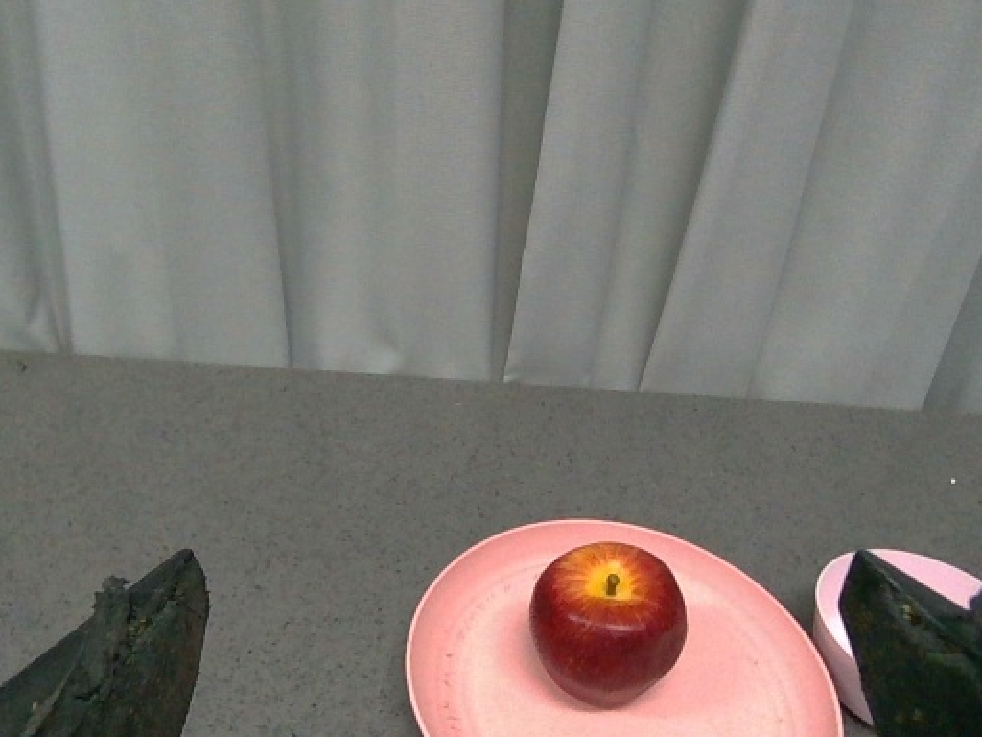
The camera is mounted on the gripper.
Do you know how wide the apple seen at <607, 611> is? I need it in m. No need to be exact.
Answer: roughly 0.08 m
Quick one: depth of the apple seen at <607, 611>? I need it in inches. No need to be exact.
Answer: It's roughly 15 in from the lens.
